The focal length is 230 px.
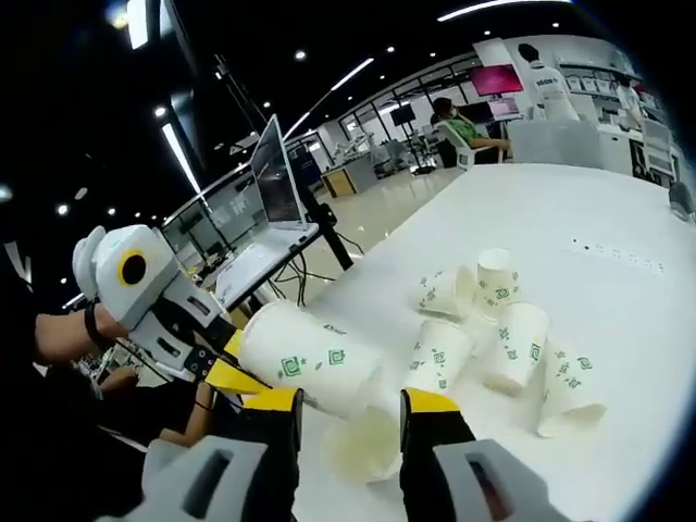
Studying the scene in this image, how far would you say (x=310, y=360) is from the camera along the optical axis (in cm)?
12.5

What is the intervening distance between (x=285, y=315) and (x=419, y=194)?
127.12 inches

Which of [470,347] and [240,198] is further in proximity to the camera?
[240,198]

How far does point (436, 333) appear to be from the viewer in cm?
22.5

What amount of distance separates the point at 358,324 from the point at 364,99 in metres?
6.193

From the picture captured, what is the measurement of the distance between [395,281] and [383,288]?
29mm

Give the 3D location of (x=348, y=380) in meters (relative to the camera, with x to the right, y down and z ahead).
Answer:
(-0.001, 0.058, 0.120)

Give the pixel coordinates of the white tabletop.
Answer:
(609, 218)

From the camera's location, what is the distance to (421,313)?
347 millimetres

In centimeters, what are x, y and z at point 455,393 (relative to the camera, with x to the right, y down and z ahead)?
(12.2, 13.3, 22.0)

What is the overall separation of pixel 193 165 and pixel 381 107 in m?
4.602

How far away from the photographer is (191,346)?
0.441ft

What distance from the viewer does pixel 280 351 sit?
12.8 cm

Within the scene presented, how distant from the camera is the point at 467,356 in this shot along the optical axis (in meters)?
0.217

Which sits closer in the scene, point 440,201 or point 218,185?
point 440,201

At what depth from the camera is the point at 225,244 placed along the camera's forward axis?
4.978 m

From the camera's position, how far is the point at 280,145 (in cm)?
35.8
